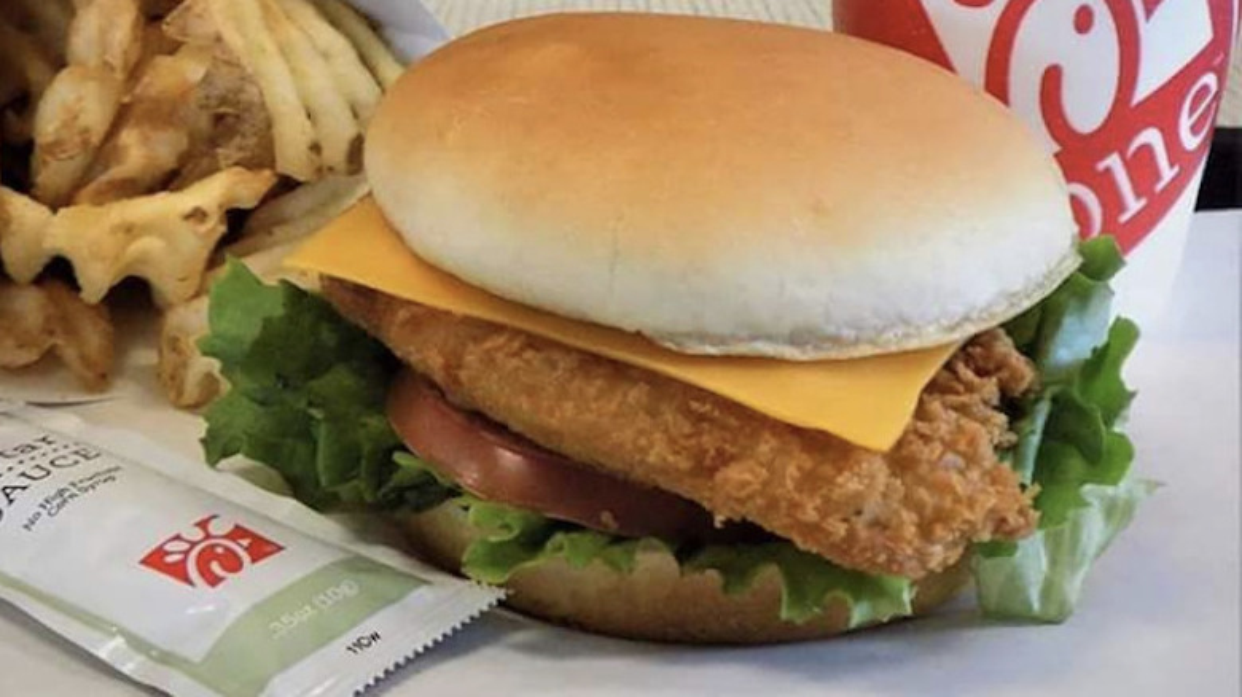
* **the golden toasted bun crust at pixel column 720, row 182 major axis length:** 10.5 centimeters
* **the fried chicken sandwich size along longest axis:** 13.7 centimeters
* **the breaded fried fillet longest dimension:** 10.7 centimeters
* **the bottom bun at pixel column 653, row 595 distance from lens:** 43.6 centimeters
